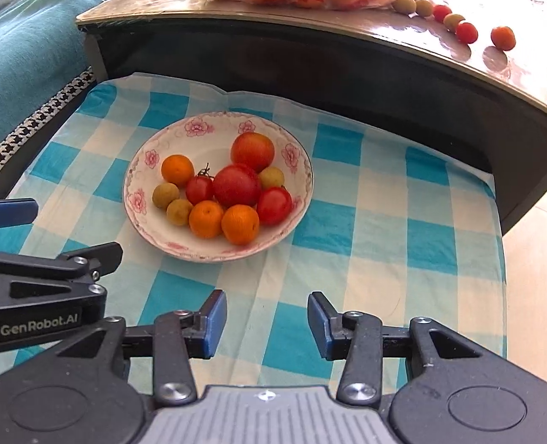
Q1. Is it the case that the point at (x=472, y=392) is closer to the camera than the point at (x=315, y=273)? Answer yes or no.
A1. yes

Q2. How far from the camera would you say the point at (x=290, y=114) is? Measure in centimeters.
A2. ~36.0 centimeters

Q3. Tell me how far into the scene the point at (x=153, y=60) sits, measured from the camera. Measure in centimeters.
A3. ~34.0 centimeters

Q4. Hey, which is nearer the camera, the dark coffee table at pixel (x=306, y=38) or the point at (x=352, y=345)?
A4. the point at (x=352, y=345)

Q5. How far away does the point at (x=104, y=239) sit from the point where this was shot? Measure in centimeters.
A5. ~28.5 centimeters

